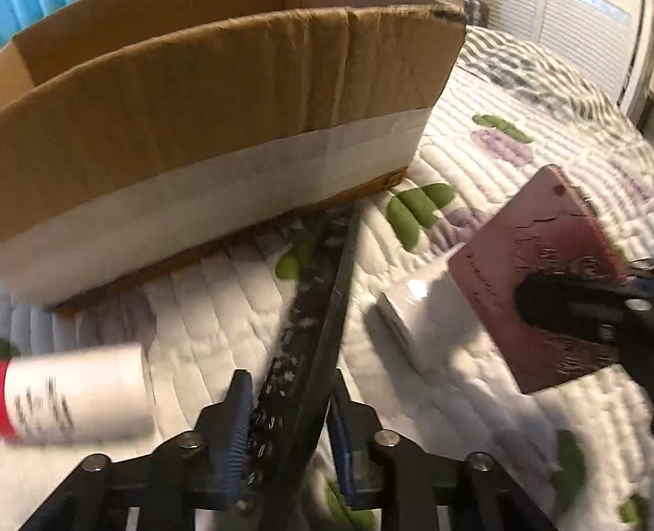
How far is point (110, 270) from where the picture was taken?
10.9 centimetres

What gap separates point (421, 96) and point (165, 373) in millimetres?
165

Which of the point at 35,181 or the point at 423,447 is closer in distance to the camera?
the point at 35,181

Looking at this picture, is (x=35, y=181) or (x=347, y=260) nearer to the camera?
(x=35, y=181)

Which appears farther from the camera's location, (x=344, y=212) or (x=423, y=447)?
(x=344, y=212)

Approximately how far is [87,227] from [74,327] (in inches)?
2.86

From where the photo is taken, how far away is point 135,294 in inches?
5.31

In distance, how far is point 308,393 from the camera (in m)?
0.098

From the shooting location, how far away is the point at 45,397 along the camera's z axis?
76 mm

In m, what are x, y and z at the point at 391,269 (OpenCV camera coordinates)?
(0.033, 0.002, 0.161)

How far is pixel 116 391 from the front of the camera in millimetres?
91

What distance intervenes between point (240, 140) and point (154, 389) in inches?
4.23

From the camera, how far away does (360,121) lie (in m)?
0.117

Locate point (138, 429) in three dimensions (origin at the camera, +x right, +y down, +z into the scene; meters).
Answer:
(-0.073, 0.064, 0.098)

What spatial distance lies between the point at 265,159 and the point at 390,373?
0.101 metres

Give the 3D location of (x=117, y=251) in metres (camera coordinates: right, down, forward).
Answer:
(-0.079, -0.007, 0.103)

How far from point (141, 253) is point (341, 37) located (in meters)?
0.107

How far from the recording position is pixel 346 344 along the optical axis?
0.137 metres

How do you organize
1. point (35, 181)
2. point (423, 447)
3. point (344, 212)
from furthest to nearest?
point (344, 212) > point (423, 447) > point (35, 181)

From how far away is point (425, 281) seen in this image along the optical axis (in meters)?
0.137

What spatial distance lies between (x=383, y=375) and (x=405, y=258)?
0.063 meters

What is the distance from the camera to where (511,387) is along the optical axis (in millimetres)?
128

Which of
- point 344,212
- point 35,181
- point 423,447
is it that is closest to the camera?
point 35,181
